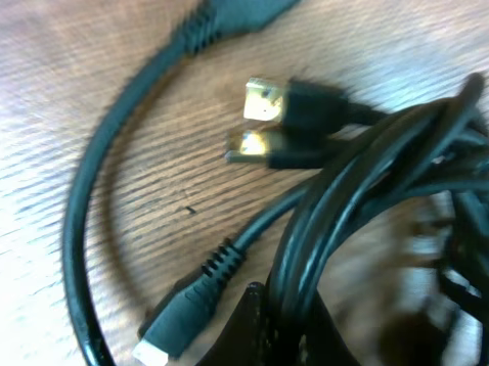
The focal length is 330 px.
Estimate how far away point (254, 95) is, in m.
0.106
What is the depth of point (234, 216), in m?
0.111
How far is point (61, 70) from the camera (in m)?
0.094
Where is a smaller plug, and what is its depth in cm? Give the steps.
Pixel: (178, 320)
Edge pixels: (172, 290), (209, 321)
Span in pixels = sqrt((209 - 172)^2 + (321 - 290)^2) = 48 px
Actual span ≈ 1.5 cm
Depth = focal length * actual span / span in pixels = 330 * 1.5 / 48 = 10.3 cm
